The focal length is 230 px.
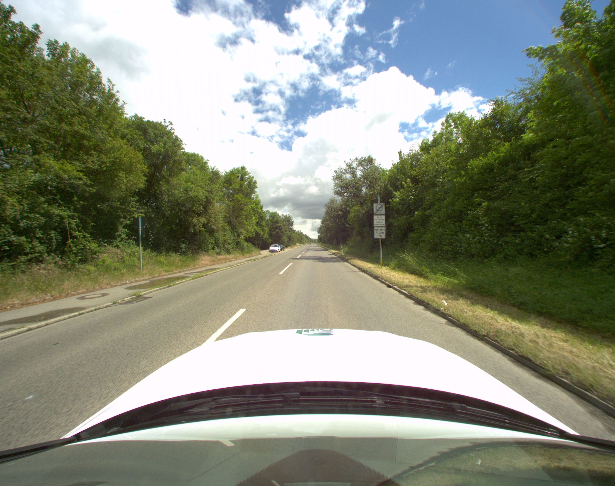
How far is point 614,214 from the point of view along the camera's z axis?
5577mm

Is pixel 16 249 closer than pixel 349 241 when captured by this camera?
Yes

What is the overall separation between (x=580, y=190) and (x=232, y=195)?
92.1ft

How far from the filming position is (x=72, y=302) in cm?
703

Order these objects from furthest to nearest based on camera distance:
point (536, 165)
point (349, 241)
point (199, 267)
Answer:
1. point (349, 241)
2. point (199, 267)
3. point (536, 165)

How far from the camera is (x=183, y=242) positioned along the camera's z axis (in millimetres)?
18637

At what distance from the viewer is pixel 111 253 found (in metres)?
12.3

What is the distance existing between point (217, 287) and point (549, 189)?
11.6 meters

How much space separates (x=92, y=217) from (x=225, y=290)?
901 centimetres

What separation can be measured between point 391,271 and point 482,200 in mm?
4779

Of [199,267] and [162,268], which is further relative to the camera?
[199,267]

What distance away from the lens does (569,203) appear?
6383 millimetres

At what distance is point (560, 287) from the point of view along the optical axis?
4.89m

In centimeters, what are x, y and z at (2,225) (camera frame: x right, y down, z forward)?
(-1013, -53, 753)

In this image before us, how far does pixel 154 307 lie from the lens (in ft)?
20.1

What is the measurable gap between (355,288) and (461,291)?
2.97 meters

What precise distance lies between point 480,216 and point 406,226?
275 inches

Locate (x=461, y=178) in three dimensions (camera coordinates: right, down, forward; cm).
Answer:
(788, -331, 1214)

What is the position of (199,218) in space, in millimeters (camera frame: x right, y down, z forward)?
(-8861, -1768, 18206)

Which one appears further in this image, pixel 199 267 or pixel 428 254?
pixel 199 267

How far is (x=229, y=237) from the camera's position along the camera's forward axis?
2367cm

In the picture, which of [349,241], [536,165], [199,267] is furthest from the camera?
[349,241]

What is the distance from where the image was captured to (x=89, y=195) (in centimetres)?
1048
